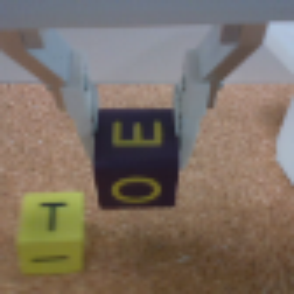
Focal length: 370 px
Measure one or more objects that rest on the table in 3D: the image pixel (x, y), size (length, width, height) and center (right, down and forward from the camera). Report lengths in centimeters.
yellow letter cube: [50, 239], [3.5, 3.4, 3.5], [-5.6, 5.3, 22.3] cm

